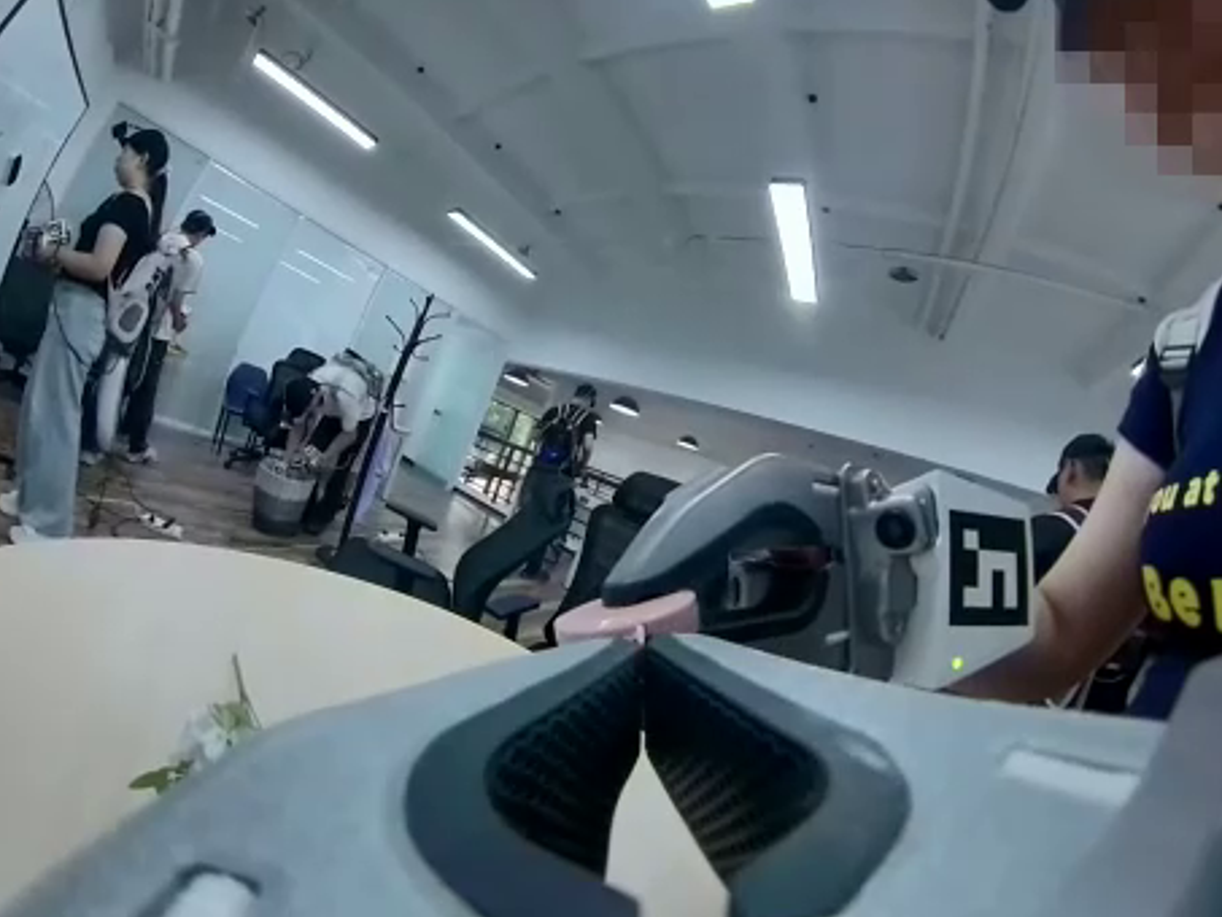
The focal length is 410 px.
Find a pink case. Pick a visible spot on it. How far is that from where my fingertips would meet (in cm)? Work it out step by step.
Where the fingertips would meet: at (669, 624), depth ≈ 11.0 cm
Pink case: at (629, 618), depth ≈ 12.5 cm
Forward = object depth − fingertip depth = 12.5 − 11.0 = 1.5 cm
Right of the fingertips ≈ -1.2 cm
Down from the fingertips ≈ 0.6 cm
Distance = √(forward² + right² + down²) = √(1.5² + (-1.2)² + 0.6²) = 2.0 cm
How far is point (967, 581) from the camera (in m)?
0.143
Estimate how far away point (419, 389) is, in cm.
490.4
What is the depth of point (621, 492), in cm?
143.7
